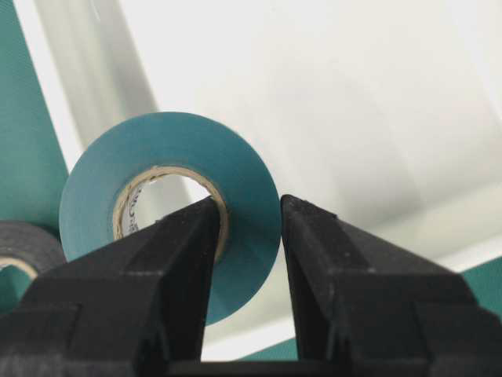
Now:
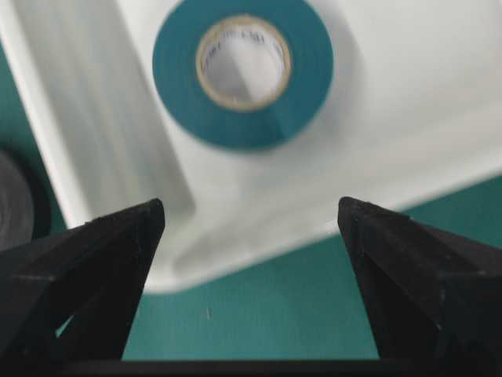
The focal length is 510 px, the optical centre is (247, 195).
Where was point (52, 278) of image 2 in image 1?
on the gripper
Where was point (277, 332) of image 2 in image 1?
out of view
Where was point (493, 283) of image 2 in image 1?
on the gripper
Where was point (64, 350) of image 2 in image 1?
on the gripper
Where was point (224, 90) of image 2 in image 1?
hidden
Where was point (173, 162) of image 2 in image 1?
hidden
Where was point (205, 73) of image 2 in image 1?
hidden
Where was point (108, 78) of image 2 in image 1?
hidden
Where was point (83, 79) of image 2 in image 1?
hidden
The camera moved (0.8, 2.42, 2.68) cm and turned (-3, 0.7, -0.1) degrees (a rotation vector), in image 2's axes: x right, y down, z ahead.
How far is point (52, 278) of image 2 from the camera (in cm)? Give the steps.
Same point in image 1: it moves with the camera, so can't triangulate
Depth ≈ 8.9 cm
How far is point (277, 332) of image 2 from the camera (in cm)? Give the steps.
Same point in image 1: out of view, so can't triangulate
Depth ≈ 21.8 cm
